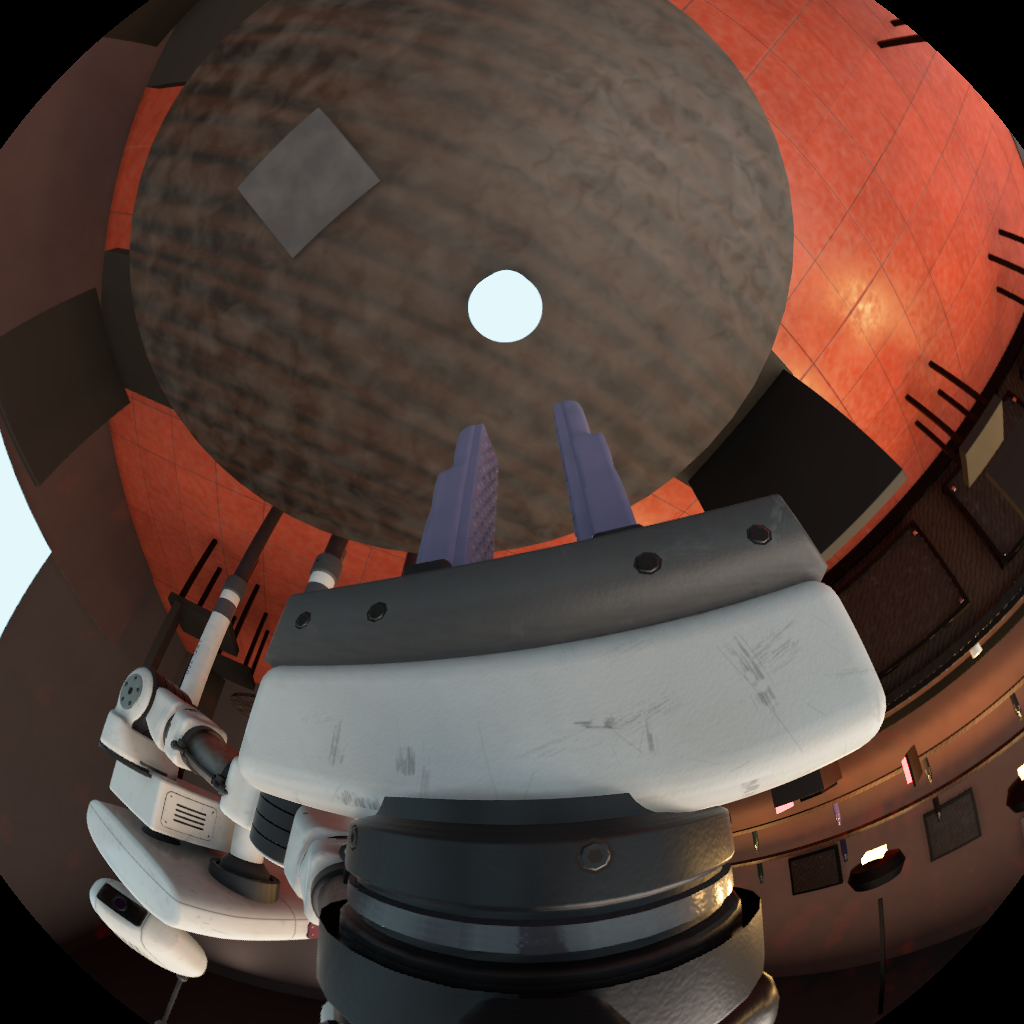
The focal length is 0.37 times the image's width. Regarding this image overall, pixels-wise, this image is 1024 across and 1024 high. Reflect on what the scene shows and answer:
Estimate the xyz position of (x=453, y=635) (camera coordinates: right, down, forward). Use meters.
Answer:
(-0.010, 0.020, 0.060)

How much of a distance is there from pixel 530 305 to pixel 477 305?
0.06 meters

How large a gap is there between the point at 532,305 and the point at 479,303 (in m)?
0.06

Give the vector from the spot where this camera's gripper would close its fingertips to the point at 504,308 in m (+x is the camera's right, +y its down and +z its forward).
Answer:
(-0.013, -0.197, 0.233)

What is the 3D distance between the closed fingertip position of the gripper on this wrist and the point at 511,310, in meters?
0.30

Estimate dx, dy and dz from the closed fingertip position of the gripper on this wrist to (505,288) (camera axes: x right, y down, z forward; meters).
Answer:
(-0.012, -0.215, 0.218)

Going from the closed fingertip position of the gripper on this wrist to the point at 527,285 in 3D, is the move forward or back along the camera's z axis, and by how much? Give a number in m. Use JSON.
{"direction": "forward", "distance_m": 0.215}

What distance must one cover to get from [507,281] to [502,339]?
10.0 centimetres

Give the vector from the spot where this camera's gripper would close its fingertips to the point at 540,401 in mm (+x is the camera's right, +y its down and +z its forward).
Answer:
(32, -110, 321)

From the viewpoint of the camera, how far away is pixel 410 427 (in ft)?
1.62

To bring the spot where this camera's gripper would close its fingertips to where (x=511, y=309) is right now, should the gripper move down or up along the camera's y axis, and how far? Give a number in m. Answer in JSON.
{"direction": "up", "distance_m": 0.196}

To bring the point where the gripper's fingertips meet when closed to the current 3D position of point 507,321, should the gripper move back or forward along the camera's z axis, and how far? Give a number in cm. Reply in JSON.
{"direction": "forward", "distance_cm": 22.2}

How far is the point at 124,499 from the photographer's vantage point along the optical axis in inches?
59.93

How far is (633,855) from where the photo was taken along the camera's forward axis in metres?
0.03

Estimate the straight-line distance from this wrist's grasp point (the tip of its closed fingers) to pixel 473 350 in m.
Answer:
0.32

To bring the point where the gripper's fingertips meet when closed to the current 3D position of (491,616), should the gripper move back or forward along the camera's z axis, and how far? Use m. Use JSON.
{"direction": "back", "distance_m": 0.089}

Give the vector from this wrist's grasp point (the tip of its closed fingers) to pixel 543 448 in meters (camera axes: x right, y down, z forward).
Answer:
(0.039, -0.057, 0.367)

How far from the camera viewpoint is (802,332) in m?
1.03

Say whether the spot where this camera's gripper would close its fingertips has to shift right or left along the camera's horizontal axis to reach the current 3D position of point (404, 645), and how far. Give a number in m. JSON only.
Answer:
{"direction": "left", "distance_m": 0.023}

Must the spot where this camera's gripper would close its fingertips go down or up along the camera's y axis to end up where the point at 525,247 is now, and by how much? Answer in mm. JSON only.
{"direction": "up", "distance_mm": 257}
